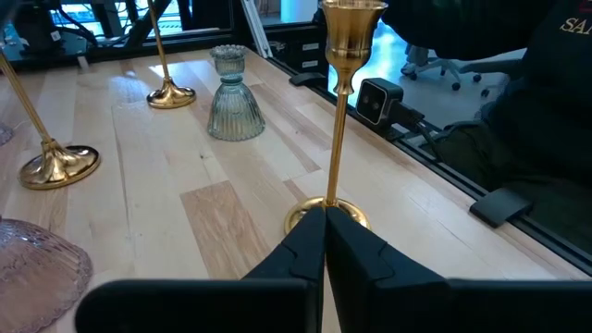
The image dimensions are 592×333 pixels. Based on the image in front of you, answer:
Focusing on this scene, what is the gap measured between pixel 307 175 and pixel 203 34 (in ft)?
1.809

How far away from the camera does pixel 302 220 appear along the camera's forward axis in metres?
0.092

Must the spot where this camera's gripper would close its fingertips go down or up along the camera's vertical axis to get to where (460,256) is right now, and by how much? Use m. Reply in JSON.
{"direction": "down", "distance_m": 0.048}

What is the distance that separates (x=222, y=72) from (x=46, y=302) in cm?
25.2

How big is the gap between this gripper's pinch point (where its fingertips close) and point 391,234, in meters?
0.158

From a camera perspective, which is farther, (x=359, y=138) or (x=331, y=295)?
(x=359, y=138)

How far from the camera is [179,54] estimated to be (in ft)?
2.100

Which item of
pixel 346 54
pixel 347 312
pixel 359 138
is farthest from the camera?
pixel 359 138

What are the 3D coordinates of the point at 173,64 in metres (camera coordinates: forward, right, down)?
(0.589, -0.247, -0.209)

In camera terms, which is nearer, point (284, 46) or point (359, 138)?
point (359, 138)

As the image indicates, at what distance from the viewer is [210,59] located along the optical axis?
2.020 ft

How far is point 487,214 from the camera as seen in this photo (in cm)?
25.7

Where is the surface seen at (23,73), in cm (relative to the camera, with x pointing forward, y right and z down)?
(52.7, -48.8, -17.2)

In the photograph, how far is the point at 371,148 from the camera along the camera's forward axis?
352mm

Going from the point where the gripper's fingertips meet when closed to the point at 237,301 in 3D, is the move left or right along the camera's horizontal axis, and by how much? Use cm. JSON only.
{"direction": "left", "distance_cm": 1.7}

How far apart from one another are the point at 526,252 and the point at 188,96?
0.437 meters

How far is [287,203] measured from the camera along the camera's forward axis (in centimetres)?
27.4

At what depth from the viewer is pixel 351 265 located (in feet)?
0.231

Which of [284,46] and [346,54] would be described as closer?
[346,54]

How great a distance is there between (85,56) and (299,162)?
51.3cm

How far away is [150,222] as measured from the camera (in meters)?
0.252

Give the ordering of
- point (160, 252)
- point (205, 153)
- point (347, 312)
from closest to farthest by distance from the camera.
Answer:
point (347, 312) < point (160, 252) < point (205, 153)

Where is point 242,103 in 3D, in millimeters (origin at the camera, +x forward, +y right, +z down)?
(355, -65, -79)

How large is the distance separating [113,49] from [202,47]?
175 millimetres

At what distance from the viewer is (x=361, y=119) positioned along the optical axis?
39.8 centimetres

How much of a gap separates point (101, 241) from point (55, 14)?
54.6cm

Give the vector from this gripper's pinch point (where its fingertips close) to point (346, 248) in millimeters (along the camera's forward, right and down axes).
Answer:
(-34, 2, 1)
